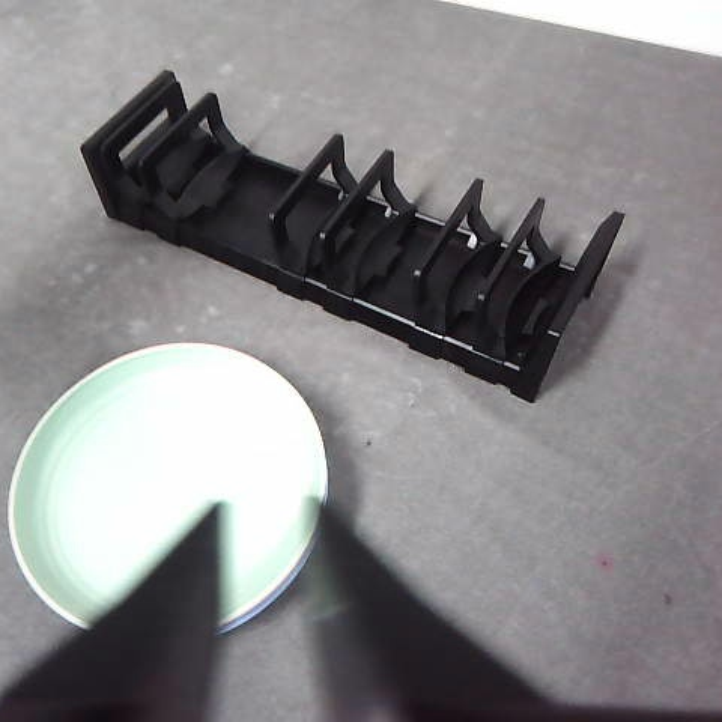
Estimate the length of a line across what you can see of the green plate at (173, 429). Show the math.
Physical span: about 20.2 cm
Edges: (13, 480), (325, 490)
Span in the image = sqrt((325 - 13)^2 + (490 - 480)^2) = 312 px
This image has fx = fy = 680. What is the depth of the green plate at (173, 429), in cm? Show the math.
Depth = focal length * physical span / span in the image = 680 * 20.2 / 312 = 44.0 cm
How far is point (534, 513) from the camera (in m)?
0.429
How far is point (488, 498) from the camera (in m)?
0.437
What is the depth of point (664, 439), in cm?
44.5
